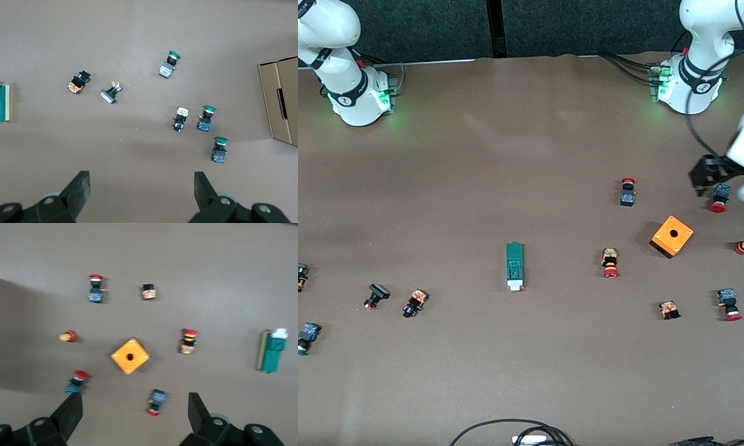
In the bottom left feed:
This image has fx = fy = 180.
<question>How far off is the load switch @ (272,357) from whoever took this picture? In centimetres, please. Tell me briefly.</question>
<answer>Measured from the camera, the load switch @ (272,357) is 53.5 centimetres away.</answer>
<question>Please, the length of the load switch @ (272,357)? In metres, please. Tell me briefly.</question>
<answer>Measured along its longest side, the load switch @ (272,357) is about 0.136 metres.</answer>
